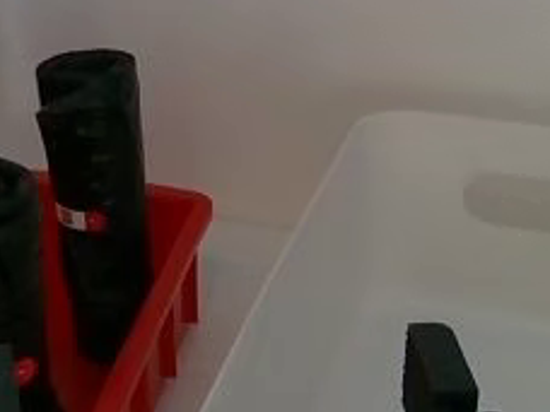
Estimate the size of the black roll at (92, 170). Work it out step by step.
Real span ≈ 16.0 cm
Edges: (84, 52), (106, 362)
Apparent span = √((106 - 84)² + (362 - 52)²) = 311 px
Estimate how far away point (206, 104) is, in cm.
61.0
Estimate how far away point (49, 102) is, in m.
0.442
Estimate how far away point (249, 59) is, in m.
0.590
